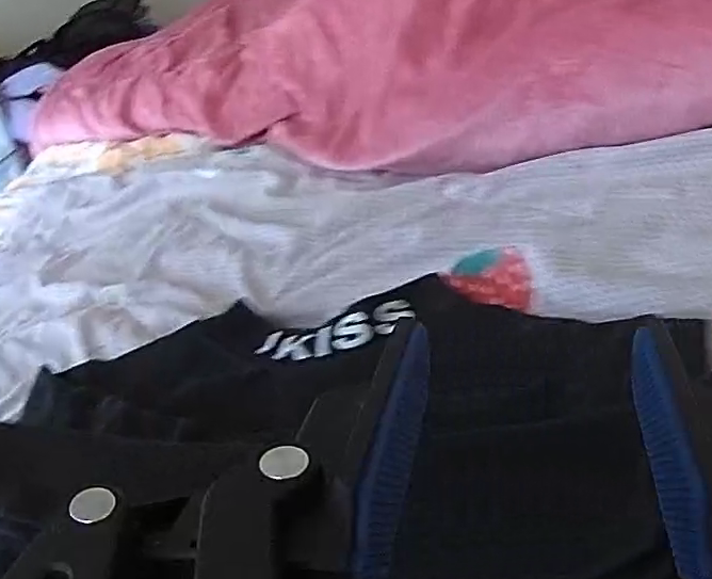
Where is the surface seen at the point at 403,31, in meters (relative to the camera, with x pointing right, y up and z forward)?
(0.034, 0.212, 0.512)

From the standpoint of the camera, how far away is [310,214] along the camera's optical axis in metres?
0.51

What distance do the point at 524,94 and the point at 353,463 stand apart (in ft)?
1.25

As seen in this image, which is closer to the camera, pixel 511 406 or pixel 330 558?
pixel 330 558

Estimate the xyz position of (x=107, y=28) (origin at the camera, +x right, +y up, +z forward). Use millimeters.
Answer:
(-953, 876, 2129)

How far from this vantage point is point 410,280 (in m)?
0.40

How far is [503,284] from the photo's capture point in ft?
1.17

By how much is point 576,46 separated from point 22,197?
821 millimetres

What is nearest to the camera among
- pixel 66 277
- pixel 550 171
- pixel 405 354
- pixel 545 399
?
pixel 405 354

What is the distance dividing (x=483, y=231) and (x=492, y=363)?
12.1cm

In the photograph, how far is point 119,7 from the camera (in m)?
2.20

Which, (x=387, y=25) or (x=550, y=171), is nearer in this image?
(x=550, y=171)

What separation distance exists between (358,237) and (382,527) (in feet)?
1.26

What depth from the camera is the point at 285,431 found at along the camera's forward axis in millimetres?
330

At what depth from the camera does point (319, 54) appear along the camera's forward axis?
23.67 inches

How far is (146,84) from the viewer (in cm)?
88.0

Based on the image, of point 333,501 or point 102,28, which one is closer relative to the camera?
point 333,501

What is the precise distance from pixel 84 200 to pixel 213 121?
0.18 metres

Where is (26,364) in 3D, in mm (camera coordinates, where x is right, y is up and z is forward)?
(-275, -70, 490)

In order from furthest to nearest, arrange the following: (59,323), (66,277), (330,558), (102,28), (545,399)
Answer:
1. (102,28)
2. (66,277)
3. (59,323)
4. (545,399)
5. (330,558)

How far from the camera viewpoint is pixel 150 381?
15.85 inches

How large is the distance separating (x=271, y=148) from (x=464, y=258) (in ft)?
0.99

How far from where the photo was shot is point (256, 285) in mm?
464
